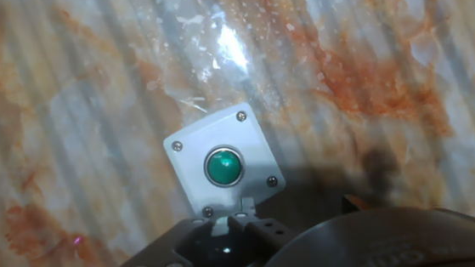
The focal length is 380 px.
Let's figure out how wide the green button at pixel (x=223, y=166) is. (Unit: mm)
My estimate is 25 mm.
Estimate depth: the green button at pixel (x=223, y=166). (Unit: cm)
26.9 cm, roughly.
